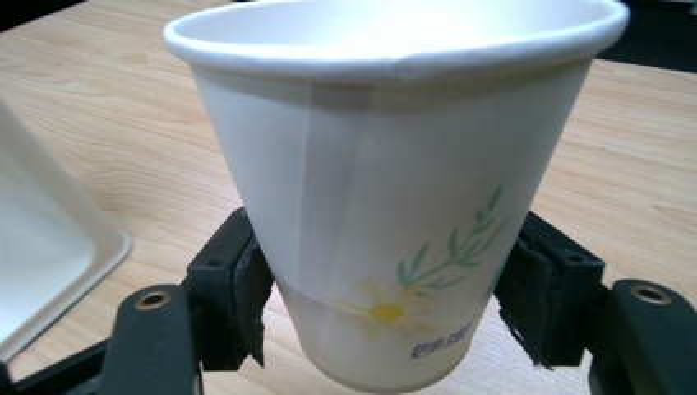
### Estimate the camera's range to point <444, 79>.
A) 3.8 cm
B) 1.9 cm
A) 3.8 cm

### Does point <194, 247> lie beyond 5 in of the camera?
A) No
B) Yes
B) Yes

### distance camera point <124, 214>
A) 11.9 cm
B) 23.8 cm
B) 23.8 cm

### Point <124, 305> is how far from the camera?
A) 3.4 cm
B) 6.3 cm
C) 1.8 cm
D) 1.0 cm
B) 6.3 cm

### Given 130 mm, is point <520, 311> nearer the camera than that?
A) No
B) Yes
B) Yes

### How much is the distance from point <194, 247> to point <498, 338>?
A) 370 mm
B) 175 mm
B) 175 mm

